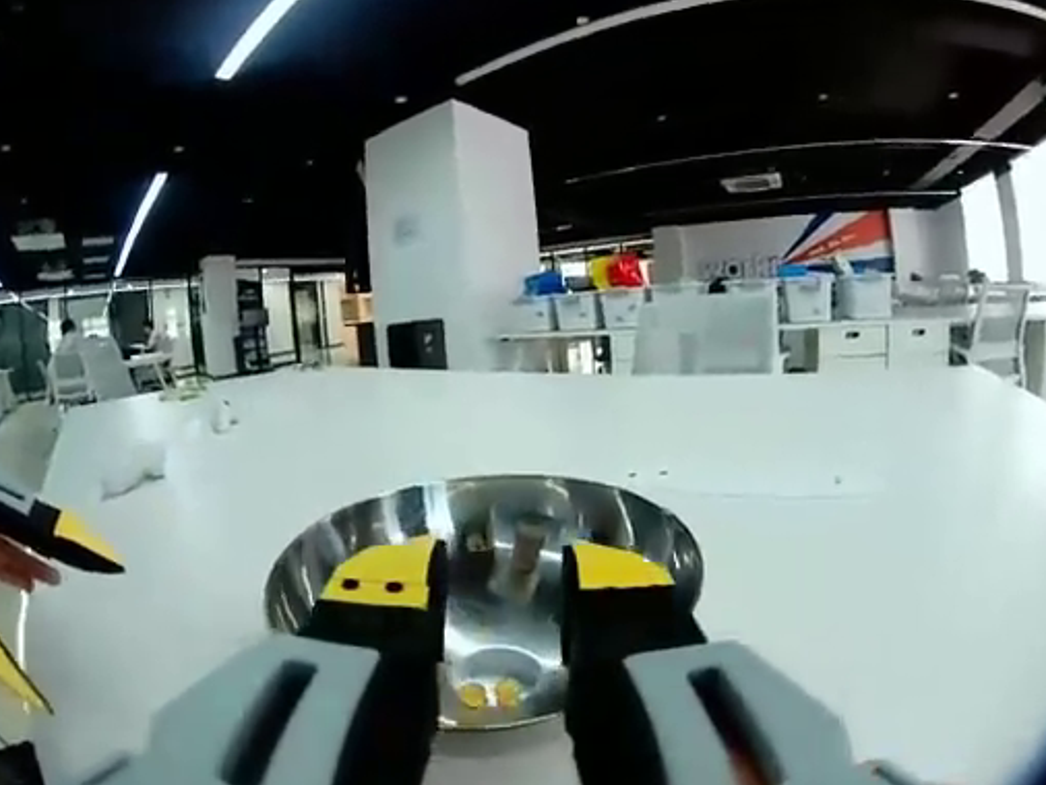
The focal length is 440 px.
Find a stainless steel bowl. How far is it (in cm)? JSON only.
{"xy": [507, 525], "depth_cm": 24.9}
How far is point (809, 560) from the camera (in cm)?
23.7
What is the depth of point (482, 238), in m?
3.061
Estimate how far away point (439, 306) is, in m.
3.053
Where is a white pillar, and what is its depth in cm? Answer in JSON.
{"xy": [451, 207], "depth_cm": 294.0}
